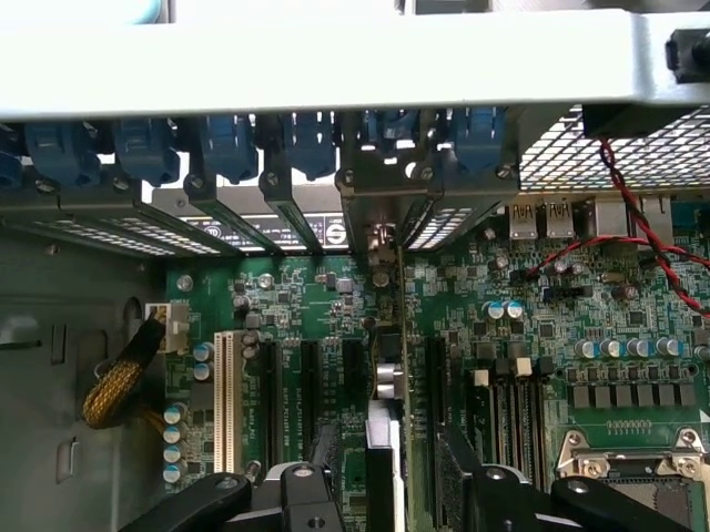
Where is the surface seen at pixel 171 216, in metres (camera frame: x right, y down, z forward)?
(-0.058, -0.017, 0.137)

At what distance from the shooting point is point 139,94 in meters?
0.074

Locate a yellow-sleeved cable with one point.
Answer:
(118, 388)

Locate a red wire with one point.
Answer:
(667,266)

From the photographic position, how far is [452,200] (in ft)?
0.394

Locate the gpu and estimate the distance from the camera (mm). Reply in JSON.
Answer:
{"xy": [383, 471], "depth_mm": 145}

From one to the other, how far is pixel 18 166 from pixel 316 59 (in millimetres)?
88

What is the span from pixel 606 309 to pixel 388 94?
0.646 feet

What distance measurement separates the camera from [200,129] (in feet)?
0.332

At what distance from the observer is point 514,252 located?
0.728ft

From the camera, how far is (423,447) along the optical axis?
213 millimetres

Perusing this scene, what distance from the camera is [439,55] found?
74mm

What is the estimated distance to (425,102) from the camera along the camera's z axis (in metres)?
0.074

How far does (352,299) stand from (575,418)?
0.411 ft

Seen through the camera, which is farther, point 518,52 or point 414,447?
point 414,447

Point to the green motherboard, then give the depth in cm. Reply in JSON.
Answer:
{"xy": [533, 334], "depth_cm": 21.9}

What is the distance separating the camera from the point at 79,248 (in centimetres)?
16.7

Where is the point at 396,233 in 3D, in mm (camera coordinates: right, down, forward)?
(16, -14, 167)

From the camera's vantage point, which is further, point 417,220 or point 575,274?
point 575,274

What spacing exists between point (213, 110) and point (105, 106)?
18mm
